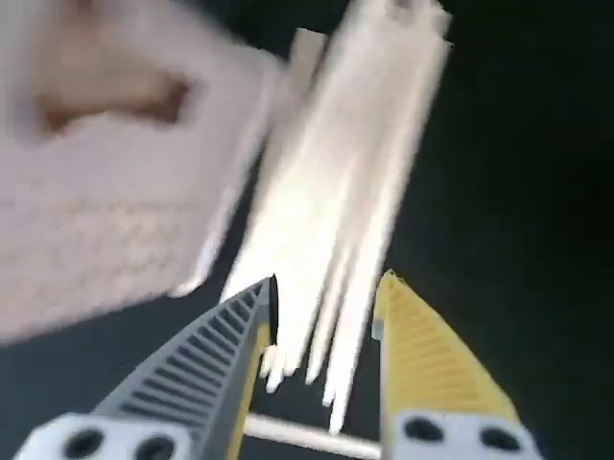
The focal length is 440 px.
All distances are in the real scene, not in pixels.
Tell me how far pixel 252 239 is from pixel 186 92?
0.088 m

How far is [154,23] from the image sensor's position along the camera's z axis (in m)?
0.158

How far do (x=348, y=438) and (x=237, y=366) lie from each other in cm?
14.8

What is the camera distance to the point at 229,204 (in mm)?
248

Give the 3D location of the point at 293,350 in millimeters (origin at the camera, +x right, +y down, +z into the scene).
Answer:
(-2, 66, 230)

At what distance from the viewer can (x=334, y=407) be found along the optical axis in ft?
0.726

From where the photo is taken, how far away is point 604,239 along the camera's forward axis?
17.0cm

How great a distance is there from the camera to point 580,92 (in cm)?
17.5

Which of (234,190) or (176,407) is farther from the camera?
(234,190)

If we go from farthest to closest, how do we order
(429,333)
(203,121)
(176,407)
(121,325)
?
(121,325) > (203,121) > (429,333) > (176,407)

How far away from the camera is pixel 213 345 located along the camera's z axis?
0.101m

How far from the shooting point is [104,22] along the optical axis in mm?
141

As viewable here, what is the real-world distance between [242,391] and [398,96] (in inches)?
6.16

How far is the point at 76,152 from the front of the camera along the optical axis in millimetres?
154

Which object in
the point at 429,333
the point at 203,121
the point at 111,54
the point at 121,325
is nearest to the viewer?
the point at 429,333

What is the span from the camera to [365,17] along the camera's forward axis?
21.4 cm

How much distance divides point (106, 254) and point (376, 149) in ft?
0.433

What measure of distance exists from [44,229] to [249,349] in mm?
97

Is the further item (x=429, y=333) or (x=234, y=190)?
(x=234, y=190)

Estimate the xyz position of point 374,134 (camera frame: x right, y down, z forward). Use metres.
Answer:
(0.038, -0.044, 0.210)

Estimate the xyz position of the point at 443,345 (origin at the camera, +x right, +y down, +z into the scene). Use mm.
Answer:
(34, 28, 100)

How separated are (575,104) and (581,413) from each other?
0.406 ft

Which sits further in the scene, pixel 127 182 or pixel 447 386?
pixel 127 182
